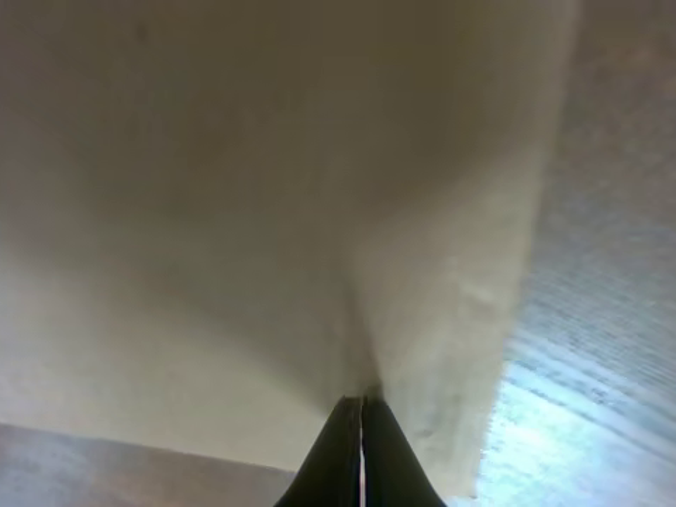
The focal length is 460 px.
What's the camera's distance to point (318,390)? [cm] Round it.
22 centimeters.
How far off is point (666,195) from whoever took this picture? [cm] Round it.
17 centimeters.
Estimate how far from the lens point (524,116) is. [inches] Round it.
6 inches.
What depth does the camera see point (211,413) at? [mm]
242 millimeters.
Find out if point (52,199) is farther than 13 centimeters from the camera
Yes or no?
Yes.
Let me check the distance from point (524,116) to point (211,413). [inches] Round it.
8 inches.
